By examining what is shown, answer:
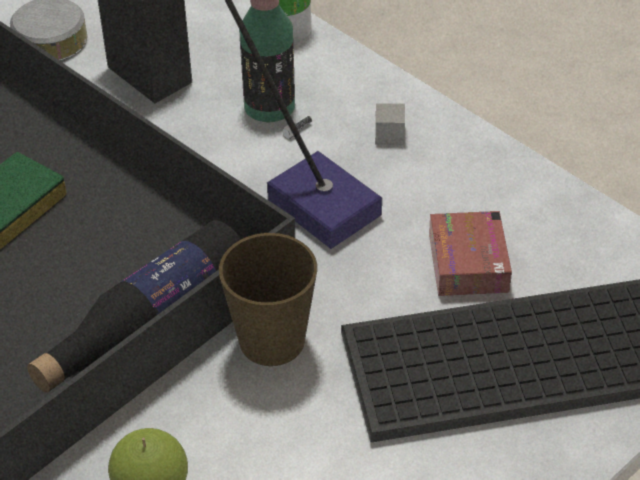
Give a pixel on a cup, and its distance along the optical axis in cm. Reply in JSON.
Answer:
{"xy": [266, 281], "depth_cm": 132.0}

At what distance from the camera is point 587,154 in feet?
7.902

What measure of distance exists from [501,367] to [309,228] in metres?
0.256

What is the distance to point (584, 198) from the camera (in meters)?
1.458

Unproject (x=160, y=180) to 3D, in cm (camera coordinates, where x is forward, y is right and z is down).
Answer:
(147.9, -16.6, -6.2)

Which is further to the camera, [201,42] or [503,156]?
[201,42]

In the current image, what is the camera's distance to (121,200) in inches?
57.44

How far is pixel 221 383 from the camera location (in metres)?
1.295

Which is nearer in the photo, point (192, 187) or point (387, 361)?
point (387, 361)

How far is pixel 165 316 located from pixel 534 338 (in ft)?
1.111

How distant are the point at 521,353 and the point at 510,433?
0.264 ft

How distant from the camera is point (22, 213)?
141.5cm

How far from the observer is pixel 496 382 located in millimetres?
1275

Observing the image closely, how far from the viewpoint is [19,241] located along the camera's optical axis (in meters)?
1.420

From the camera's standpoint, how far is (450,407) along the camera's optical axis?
4.108 ft

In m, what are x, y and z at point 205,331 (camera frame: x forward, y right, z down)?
(1.319, -0.106, 0.085)

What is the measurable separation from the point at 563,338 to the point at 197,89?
523 millimetres

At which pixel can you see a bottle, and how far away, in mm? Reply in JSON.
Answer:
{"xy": [135, 303], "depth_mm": 1273}

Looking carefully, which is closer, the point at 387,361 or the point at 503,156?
the point at 387,361
